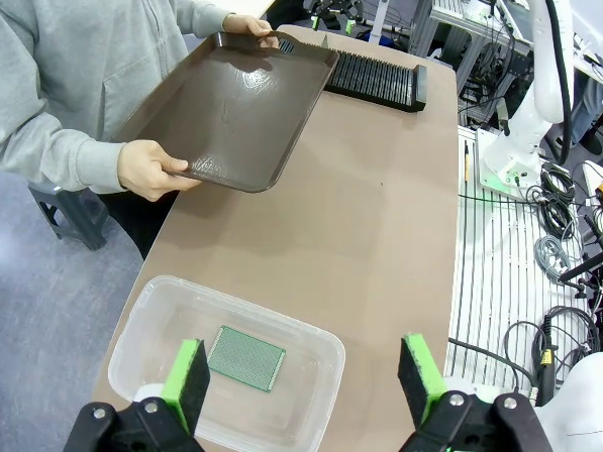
The estimated depth of point (485, 16) from the camera is 1511mm.
In camera coordinates, point (503, 241) has a depth of 909mm.
How much farther point (56, 332) is than point (498, 346) from the camera: 592mm.
The depth at point (567, 423) is 395mm.
Looking through the camera, point (358, 161) is about 812mm away.
Point (101, 148) appears at a camera distance of 478mm.
The Euclidean distance from point (358, 161) to point (101, 148) measures 541mm.
